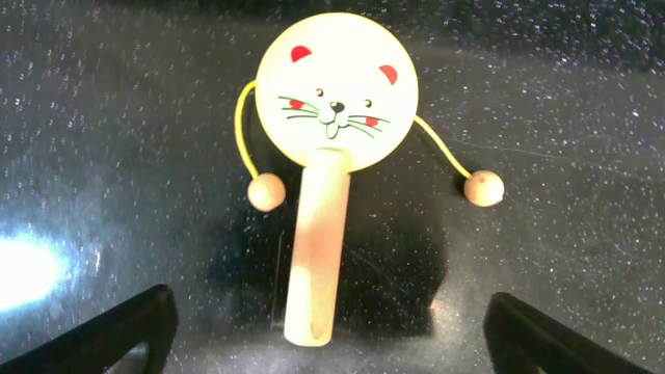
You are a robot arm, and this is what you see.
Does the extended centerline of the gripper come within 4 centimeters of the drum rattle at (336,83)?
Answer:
No.
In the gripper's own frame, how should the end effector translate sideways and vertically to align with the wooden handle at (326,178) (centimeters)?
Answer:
0.2 left; 3.1 up
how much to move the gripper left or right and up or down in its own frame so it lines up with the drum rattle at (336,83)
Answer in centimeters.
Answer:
0.1 right; 5.5 up
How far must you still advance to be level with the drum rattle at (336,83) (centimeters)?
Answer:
2.7
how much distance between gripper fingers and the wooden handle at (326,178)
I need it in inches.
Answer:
1.3
